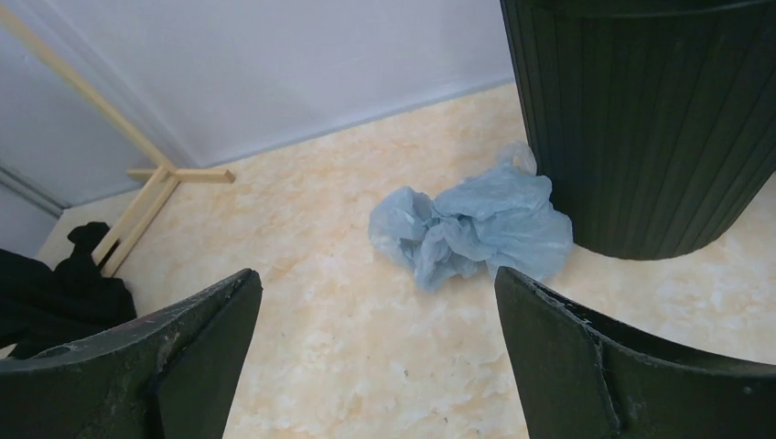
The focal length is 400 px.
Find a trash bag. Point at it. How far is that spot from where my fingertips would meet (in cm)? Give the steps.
Where the fingertips would meet: pixel (377, 277), depth ≈ 14.9 cm
Trash bag: pixel (491, 224), depth ≈ 34.9 cm
Forward = object depth - fingertip depth = 34.9 - 14.9 = 20.0 cm
Right of the fingertips ≈ 9.5 cm
Down from the fingertips ≈ -1.8 cm
Distance = √(forward² + right² + down²) = √(20.0² + 9.5² + (-1.8)²) = 22.2 cm
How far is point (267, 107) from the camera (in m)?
0.66
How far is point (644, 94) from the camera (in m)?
0.22
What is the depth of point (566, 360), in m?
0.09
